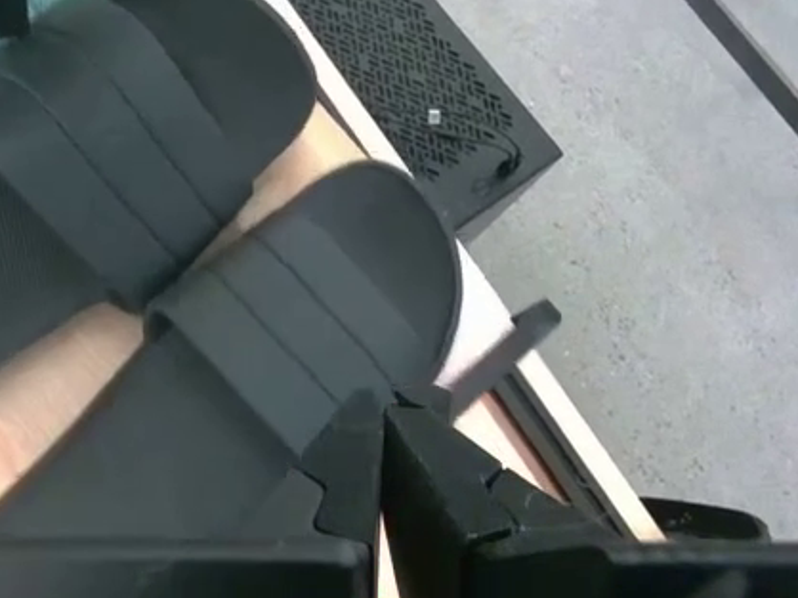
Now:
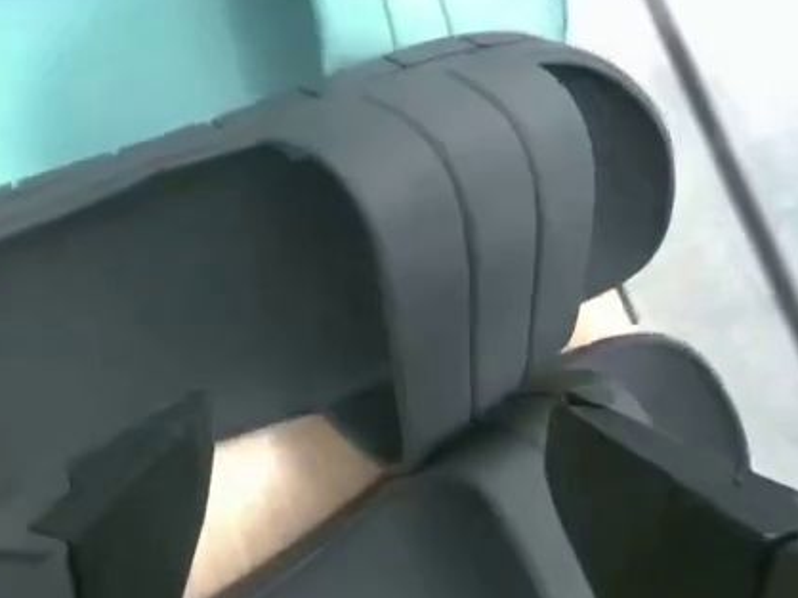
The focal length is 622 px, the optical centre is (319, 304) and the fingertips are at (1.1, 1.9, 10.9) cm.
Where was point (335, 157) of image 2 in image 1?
out of view
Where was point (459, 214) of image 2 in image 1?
[67, 141]
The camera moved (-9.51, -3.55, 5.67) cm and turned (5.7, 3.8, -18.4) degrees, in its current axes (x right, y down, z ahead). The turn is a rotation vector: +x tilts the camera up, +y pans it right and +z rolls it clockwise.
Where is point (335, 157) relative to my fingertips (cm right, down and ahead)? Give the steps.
Same point in image 1: out of view, so can't triangulate
Estimated depth ≈ 12.6 cm
Right of the camera = (x - centre x) · depth / focal length = (335 - 319) · 12.6 / 622 = 0.3 cm
Down from the camera = (y - centre y) · depth / focal length = (157 - 304) · 12.6 / 622 = -3.0 cm
From the fingertips = (right, down, depth) - fingertips = (0.3, -3.0, 12.6) - (1.1, 1.9, 10.9) = (-0.8, -4.9, 1.7) cm
Between the fingers? no
